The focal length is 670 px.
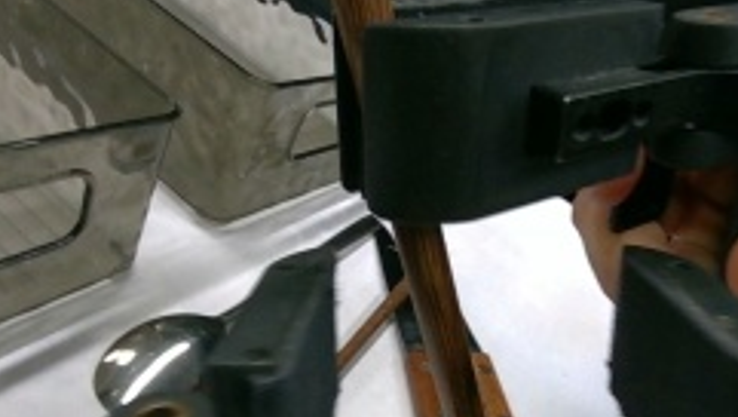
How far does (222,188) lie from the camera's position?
0.304m

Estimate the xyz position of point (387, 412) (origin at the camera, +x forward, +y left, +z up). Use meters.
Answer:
(0.267, -0.008, -0.083)

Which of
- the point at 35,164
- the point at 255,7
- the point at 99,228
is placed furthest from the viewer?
the point at 255,7

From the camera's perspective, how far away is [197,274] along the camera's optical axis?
11.40 inches

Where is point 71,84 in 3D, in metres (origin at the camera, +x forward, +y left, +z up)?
(0.269, 0.113, 0.047)

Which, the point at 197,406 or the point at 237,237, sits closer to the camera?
the point at 197,406

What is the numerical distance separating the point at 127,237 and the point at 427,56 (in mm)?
218

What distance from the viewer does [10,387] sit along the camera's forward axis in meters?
0.217

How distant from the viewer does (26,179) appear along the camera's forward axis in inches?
7.88

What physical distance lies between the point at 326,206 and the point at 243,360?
28.4cm

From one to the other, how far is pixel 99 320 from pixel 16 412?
0.153 feet

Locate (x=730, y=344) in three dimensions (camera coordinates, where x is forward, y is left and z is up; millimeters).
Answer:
(79, -46, -17)

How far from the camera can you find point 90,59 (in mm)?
258

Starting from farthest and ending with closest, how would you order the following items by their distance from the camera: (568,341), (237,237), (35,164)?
1. (568,341)
2. (237,237)
3. (35,164)

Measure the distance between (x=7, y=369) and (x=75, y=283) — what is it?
1.53 inches

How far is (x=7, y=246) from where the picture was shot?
0.854 ft

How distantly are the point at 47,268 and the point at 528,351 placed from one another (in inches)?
8.81

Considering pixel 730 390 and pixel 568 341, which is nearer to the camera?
pixel 730 390

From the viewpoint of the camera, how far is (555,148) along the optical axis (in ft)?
0.224

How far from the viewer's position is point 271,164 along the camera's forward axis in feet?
1.026

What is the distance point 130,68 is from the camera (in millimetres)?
247

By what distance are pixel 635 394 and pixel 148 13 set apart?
262 millimetres

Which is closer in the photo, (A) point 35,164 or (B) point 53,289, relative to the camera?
(A) point 35,164
